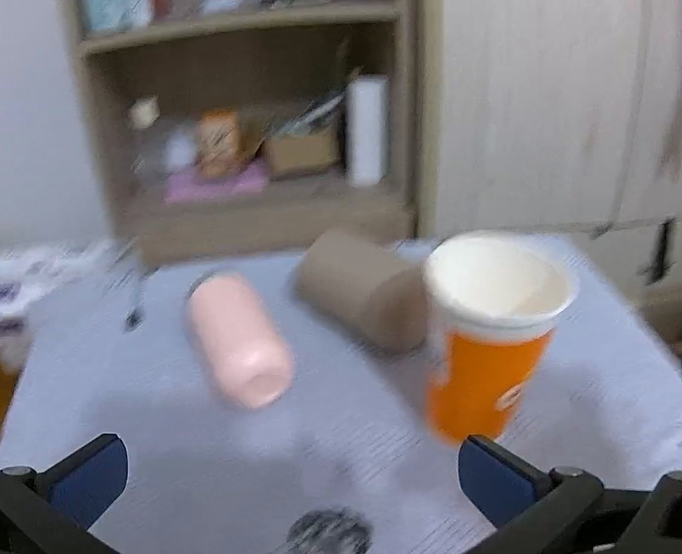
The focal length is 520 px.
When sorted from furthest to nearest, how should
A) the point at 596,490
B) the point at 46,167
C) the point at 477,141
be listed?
the point at 46,167 > the point at 477,141 > the point at 596,490

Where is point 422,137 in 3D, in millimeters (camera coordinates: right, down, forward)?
(128, -217, 777)

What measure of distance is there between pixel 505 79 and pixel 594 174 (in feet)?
0.850

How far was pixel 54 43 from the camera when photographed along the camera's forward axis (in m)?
0.885

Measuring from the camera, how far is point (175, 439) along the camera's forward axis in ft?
1.164

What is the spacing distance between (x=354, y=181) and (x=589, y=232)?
1.490ft

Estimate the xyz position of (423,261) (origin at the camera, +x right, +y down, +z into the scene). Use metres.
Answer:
(0.087, -0.018, 0.548)

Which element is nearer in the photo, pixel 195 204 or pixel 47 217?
pixel 195 204

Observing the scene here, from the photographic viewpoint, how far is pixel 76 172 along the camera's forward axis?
105.7cm

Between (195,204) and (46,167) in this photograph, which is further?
(46,167)

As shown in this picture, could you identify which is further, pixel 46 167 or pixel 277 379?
pixel 46 167

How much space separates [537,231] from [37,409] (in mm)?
813

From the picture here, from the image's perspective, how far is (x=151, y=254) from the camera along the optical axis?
808 millimetres

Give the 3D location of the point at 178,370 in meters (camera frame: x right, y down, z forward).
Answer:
(-0.135, 0.078, 0.413)

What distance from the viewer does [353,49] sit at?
3.091 ft

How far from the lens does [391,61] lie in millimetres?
768

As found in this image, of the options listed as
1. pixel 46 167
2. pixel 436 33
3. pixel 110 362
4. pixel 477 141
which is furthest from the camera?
pixel 46 167

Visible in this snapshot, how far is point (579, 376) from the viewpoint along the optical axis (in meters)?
0.410

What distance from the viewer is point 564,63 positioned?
0.708 meters

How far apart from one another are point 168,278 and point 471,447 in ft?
1.475

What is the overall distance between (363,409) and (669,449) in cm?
25.6

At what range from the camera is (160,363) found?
41.9 cm

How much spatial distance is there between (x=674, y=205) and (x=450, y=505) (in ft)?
3.021
